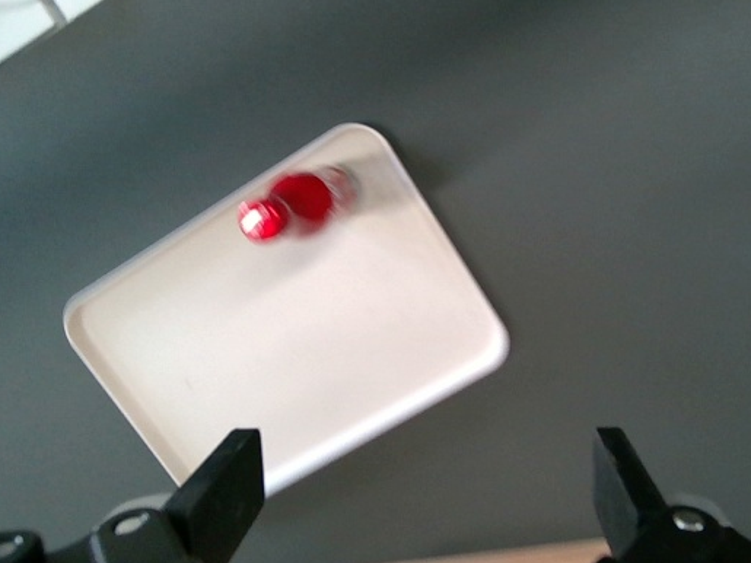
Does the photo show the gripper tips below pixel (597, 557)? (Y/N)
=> N
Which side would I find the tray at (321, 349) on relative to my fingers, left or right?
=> left
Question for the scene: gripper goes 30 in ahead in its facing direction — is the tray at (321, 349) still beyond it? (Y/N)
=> N
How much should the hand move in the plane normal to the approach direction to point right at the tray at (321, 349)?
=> 4.8 in left, then 3.8 in down
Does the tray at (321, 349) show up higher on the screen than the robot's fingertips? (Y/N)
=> Y
